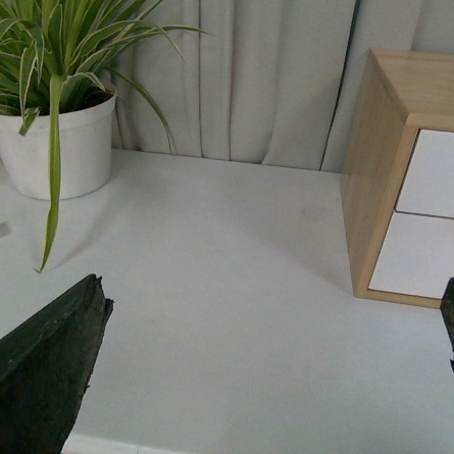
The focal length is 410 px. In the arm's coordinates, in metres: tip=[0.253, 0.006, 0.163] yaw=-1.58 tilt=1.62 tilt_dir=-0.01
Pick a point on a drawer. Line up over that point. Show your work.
Drawer: pixel (451, 173)
Where the gripper would land: below the image
Error right in the image ≈ 0.182 m
Error up in the image ≈ 0.244 m
Image right, in the arm's axes = (cos(yaw), sin(yaw)) = (cos(-1.58), sin(-1.58)) = (-0.009, -1.000)
Image up, in the arm's axes = (-sin(yaw), cos(yaw)) = (1.000, -0.009)
Move = error right · image right + error up · image up = 0.182 · (-0.009, -1.000) + 0.244 · (1.000, -0.009) = (0.242, -0.184) m
Goal = tip + move = (0.253, 0.006) + (0.242, -0.184) = (0.495, -0.178) m
Length of the move = √(0.242² + (-0.184)²) = 0.304 m
Lined up before the move (within 0.02 m)? 0.304 ≥ 0.02, so no
